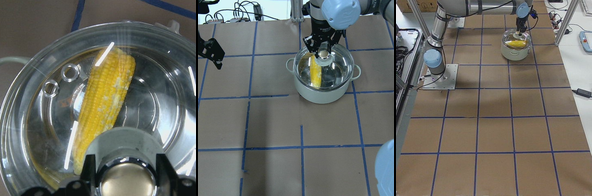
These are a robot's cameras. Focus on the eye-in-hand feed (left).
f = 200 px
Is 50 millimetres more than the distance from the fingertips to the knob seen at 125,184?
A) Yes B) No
A) Yes
